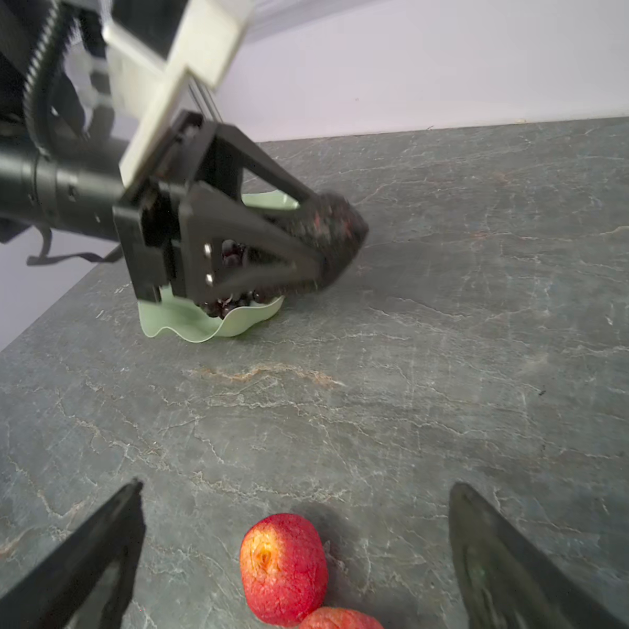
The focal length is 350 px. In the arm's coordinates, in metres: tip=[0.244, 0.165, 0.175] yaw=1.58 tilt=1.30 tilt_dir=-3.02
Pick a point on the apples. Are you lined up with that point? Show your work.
Apples: pixel (284, 566)
Going straight down, the gripper lands at: (398, 605)
Gap right in the picture ≈ -0.051 m
Gap up in the picture ≈ 0.012 m
Picture right, in the arm's axes = (cos(yaw), sin(yaw)) = (cos(1.58), sin(1.58)) = (-0.009, 1.000)
Picture up, in the arm's axes = (-sin(yaw), cos(yaw)) = (-1.000, -0.009)
Move = gap right * picture right + gap up * picture up = -0.051 * (-0.009, 1.000) + 0.012 * (-1.000, -0.009) = (-0.012, -0.051) m
New position = tip + move = (0.244, 0.165) + (-0.012, -0.051) = (0.232, 0.114) m
Distance to move = sqrt((-0.012)^2 + (-0.051)^2) = 0.052 m
Lined up (within 0.02 m)? 0.052 >= 0.02, so no
